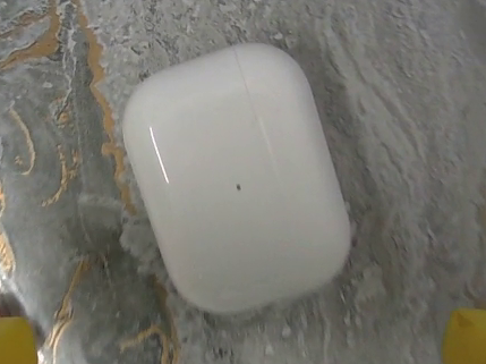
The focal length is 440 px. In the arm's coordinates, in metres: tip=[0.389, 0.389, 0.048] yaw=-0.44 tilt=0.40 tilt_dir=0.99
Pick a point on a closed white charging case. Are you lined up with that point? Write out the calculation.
Closed white charging case: pixel (235, 177)
Where the gripper would land: (236, 318)
Gap right in the image ≈ 0.000 m
Gap up in the image ≈ 0.033 m
Image right, in the arm's axes = (cos(yaw), sin(yaw)) = (cos(-0.44), sin(-0.44)) = (0.905, -0.426)
Image up, in the arm's axes = (-sin(yaw), cos(yaw)) = (0.426, 0.905)
Move = gap right × image right + gap up × image up = 0.000 × (0.905, -0.426) + 0.033 × (0.426, 0.905) = (0.014, 0.030) m
New position = tip + move = (0.389, 0.389) + (0.014, 0.030) = (0.403, 0.419) m
Distance to move = √(0.014² + 0.030²) = 0.033 m
Lined up (within 0.02 m)? 0.033 ≥ 0.02, so no
